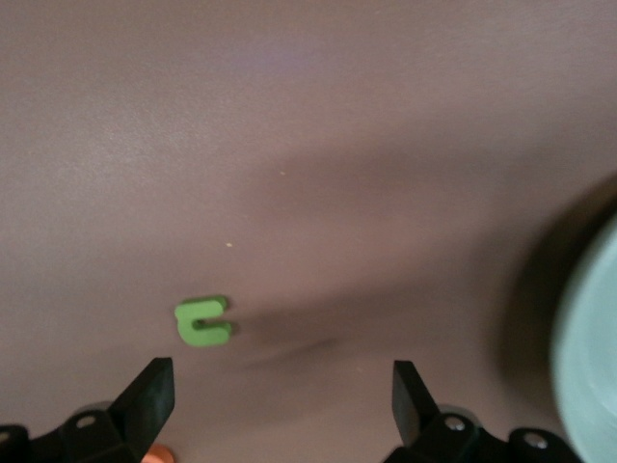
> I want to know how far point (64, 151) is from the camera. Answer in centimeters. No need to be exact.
Approximately 17 centimeters.
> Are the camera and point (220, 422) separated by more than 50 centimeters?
No.
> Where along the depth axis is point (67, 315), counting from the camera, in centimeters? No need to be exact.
Approximately 19 centimeters.
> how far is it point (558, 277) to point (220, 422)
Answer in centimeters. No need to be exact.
Approximately 19 centimeters.
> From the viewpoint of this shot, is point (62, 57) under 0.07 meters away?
No.
